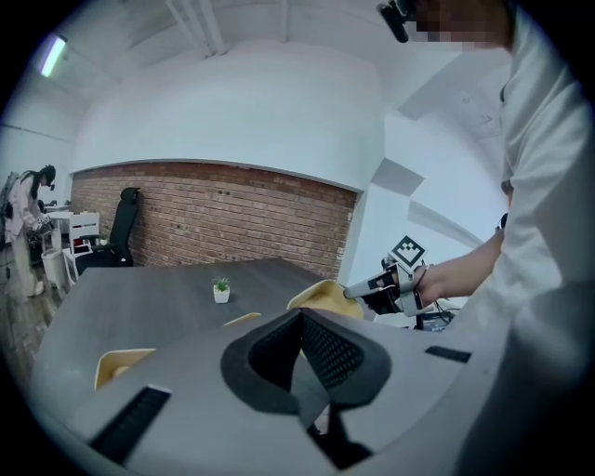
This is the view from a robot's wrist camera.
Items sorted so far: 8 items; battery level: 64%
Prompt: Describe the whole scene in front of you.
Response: I'm over a dark grey table in a room with white upper walls and a stretch of red-brown brick. A person in white on the right is using a hand-held device near a pale yellow container. Another person stands in the background on the far left, near a black office chair.

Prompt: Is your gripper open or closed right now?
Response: My gripper looks partly open, with a gap between its two dark jaws.

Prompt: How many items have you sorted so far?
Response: 8 items

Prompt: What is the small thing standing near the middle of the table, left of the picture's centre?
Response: It is a small green plant in a white pot.

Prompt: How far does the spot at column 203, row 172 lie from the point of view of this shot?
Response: 102.9 cm

